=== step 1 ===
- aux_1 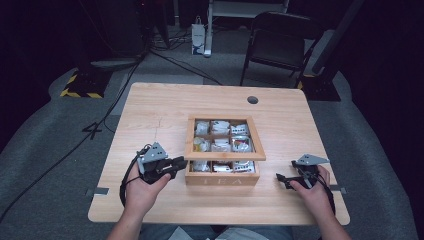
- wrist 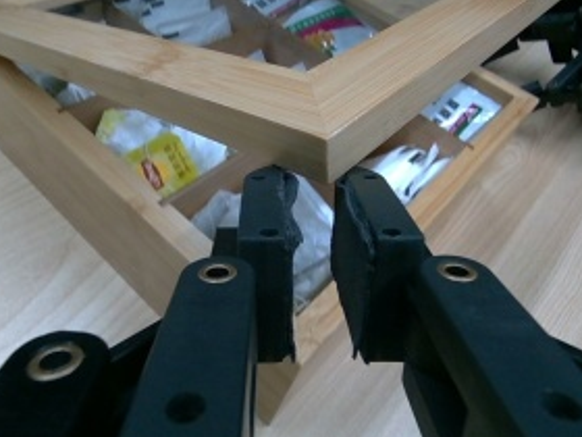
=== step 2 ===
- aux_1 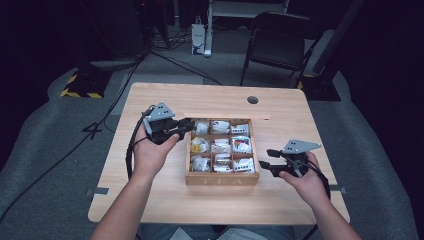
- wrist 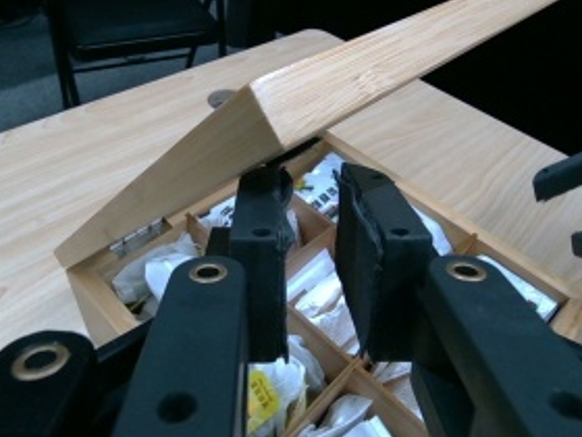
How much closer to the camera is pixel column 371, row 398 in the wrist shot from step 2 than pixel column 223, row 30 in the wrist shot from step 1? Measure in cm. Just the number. 3.8
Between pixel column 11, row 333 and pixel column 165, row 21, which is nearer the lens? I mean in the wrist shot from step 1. pixel column 11, row 333
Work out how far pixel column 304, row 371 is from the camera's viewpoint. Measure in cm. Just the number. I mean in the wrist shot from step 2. 24.3
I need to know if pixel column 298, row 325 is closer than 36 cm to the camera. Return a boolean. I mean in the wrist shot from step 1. true
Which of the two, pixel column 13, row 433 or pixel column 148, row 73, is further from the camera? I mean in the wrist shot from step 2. pixel column 148, row 73
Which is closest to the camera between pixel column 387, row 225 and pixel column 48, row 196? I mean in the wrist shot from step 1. pixel column 387, row 225
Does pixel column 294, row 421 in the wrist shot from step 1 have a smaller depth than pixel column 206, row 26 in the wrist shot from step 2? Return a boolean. true
